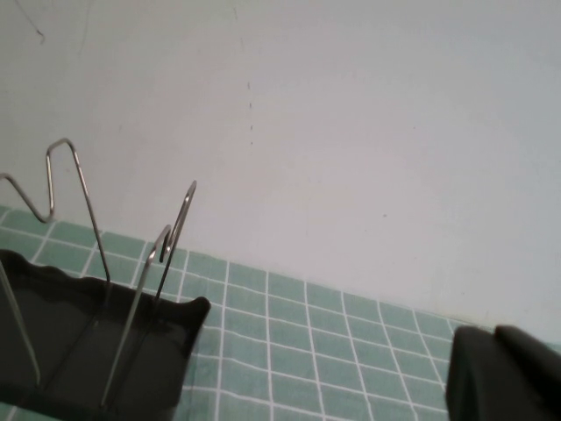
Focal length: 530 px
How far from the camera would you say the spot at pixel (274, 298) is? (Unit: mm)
The camera is 611 mm from the spot at pixel (274, 298).
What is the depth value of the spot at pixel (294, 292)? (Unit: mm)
Estimated at 639 mm.
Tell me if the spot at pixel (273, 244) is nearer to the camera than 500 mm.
no
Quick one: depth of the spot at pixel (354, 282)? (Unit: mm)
The spot at pixel (354, 282) sits about 680 mm away.
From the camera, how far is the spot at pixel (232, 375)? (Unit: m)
Its depth is about 0.480 m.
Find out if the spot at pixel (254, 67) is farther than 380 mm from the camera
yes
